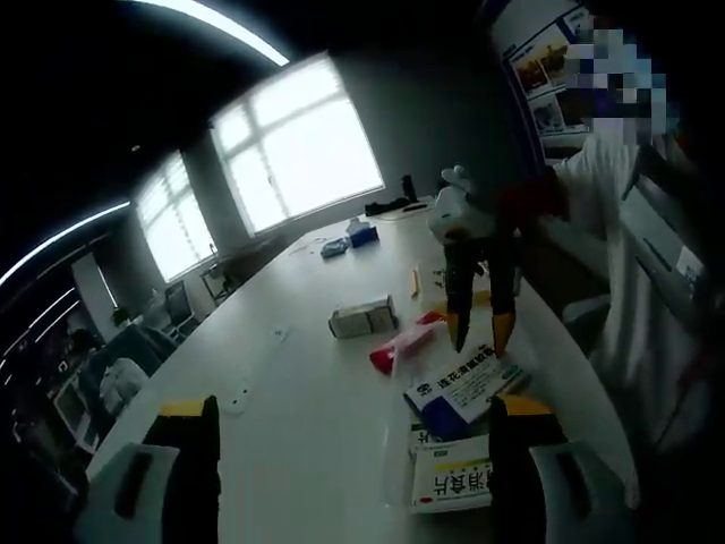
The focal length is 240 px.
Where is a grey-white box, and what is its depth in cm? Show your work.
Location: (363, 320)
Endpoints: (329, 329), (394, 312)
Span in pixels = √((394 − 329)² + (329 − 312)²) = 67 px
Actual span ≈ 13.4 cm
Depth = focal length × actual span ÷ span in pixels = 240 × 13.4 ÷ 67 = 48.0 cm
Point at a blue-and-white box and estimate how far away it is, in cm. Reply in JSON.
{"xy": [465, 391], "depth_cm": 21.1}
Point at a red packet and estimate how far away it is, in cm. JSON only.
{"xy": [395, 346], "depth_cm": 37.7}
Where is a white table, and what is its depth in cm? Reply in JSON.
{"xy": [283, 385], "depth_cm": 41.1}
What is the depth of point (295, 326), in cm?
60.1
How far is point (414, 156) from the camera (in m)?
2.105
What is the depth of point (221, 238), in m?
2.960
